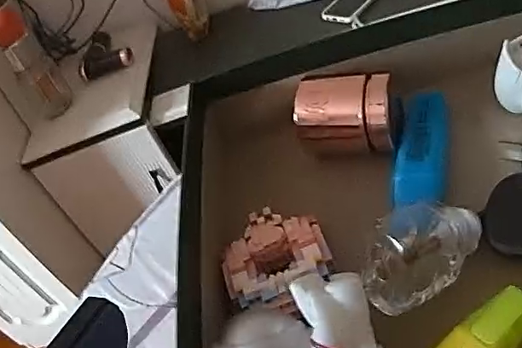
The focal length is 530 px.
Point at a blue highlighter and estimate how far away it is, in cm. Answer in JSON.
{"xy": [425, 145], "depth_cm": 27.6}
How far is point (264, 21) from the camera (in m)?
1.120
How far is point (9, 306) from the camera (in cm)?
98.0
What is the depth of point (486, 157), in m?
0.278
